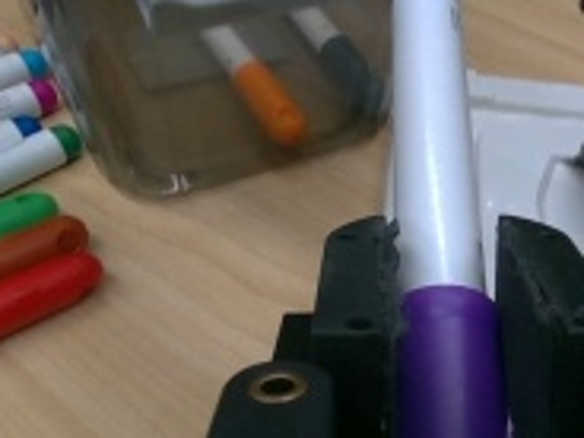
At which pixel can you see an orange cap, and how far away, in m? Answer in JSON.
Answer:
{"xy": [271, 96], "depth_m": 0.257}

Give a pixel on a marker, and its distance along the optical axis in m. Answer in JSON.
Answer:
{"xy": [436, 185], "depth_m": 0.121}

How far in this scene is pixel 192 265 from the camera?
261 millimetres

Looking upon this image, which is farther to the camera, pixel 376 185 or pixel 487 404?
pixel 376 185

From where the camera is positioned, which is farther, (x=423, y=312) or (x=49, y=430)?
(x=49, y=430)

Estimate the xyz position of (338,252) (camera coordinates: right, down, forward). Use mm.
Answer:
(6, 4, 92)

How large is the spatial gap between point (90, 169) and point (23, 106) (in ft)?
0.14

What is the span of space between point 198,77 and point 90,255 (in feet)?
0.23

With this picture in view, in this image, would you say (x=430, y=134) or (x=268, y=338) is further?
(x=268, y=338)

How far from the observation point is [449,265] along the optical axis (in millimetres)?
103

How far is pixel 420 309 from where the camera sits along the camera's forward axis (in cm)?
9.5

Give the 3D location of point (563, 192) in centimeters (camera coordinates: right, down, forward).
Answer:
(11.2, -1.1, 27.1)

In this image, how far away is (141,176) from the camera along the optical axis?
270mm

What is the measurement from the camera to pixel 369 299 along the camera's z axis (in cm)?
7.8

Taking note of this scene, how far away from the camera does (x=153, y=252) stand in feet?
0.87

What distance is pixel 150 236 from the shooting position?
0.27 metres

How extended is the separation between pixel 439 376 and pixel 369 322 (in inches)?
0.77

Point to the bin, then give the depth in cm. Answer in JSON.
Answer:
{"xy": [192, 1], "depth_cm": 17.8}

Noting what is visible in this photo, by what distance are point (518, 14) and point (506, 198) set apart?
160 mm

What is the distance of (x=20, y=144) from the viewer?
0.28 m
